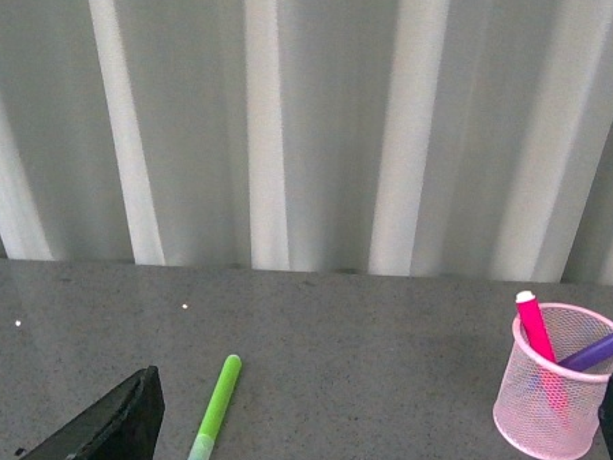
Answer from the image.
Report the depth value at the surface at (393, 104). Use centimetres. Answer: Close to 57.6 cm.
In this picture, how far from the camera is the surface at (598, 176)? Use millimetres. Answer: That's 625 mm.
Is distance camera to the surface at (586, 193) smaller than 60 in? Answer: yes
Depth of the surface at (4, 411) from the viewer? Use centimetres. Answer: 45.0 cm.
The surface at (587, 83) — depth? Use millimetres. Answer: I'd estimate 538 mm.
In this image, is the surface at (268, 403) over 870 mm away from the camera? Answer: no
